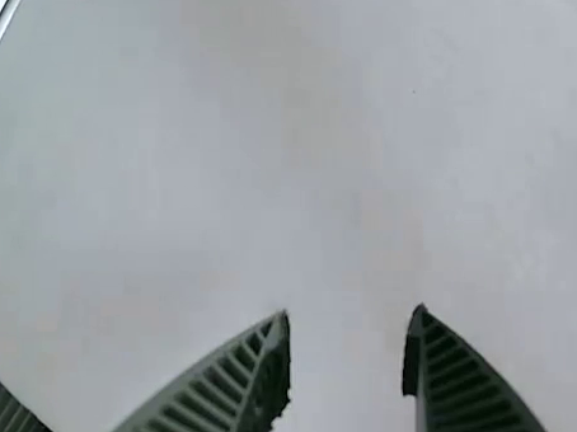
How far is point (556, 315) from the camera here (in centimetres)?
21.4

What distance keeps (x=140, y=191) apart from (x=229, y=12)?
86 mm

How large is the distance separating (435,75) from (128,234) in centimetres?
14.8

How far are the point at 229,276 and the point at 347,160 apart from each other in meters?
0.072

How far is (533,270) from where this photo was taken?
21.5 centimetres

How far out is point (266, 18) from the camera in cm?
23.7

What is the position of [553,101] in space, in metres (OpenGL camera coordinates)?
(0.098, 0.042, -0.208)

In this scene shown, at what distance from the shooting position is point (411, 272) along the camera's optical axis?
22.9 cm

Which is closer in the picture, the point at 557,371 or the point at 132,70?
the point at 557,371

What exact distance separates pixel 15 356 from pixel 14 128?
109 mm

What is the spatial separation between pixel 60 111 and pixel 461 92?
175mm

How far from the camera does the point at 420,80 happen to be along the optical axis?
22.1 centimetres

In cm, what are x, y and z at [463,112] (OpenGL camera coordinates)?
(6.7, 4.0, -21.8)

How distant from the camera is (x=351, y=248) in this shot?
235mm

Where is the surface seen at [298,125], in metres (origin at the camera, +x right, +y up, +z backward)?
(0.004, 0.037, -0.237)

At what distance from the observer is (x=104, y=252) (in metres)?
0.266

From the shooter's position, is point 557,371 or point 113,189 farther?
point 113,189

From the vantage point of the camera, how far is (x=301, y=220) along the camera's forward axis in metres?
0.240

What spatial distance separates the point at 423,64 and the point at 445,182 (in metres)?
0.046

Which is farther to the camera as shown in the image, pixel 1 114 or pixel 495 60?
pixel 1 114

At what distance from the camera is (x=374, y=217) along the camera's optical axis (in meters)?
0.231
